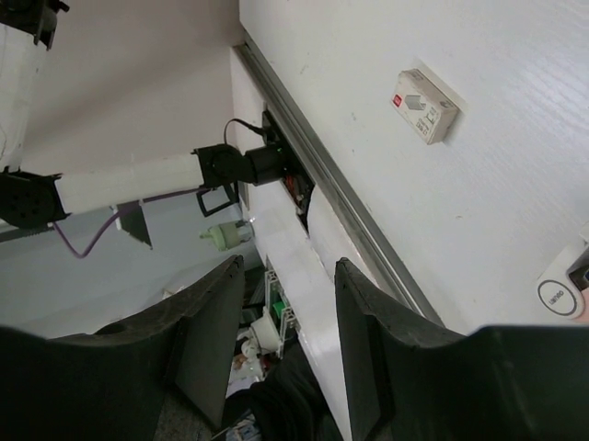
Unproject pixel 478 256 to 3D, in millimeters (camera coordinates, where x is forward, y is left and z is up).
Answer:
(280, -137, -30)

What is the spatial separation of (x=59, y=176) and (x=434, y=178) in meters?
0.476

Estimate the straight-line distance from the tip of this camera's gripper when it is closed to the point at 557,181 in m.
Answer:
0.166

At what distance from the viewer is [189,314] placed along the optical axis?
0.085 m

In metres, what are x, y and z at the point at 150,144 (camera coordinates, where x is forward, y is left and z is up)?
(0.844, 0.357, 0.172)

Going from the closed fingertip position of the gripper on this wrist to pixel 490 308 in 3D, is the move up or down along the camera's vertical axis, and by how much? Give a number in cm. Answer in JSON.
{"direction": "down", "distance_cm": 5.3}

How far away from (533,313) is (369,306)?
0.215 m

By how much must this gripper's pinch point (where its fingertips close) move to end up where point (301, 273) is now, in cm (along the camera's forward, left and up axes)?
(62.6, -0.3, -10.0)

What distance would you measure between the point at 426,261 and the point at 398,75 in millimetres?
172

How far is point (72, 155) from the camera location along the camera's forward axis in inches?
30.77

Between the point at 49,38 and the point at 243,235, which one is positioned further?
the point at 243,235

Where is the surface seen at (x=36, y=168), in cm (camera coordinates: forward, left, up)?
(77.4, 57.7, 10.7)

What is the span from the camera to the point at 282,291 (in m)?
1.001

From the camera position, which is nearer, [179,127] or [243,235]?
[179,127]

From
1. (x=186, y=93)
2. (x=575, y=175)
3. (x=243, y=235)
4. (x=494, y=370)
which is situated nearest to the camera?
(x=494, y=370)

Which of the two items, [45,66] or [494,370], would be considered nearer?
[494,370]

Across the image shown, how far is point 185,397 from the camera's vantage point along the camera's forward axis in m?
0.077

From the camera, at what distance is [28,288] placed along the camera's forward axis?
2403mm

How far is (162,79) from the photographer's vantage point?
73.2cm

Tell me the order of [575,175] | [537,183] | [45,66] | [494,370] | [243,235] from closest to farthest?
[494,370]
[575,175]
[537,183]
[45,66]
[243,235]

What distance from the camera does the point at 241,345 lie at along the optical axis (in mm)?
1149

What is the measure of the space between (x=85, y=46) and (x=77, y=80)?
0.070m

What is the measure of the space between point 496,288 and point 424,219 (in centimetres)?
8.6

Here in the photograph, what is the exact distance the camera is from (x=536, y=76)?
19.8cm

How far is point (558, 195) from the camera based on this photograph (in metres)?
0.206

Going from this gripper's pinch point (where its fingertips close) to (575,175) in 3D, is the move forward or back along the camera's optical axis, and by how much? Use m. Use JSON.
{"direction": "forward", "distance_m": 0.045}

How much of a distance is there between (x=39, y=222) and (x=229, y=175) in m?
0.259
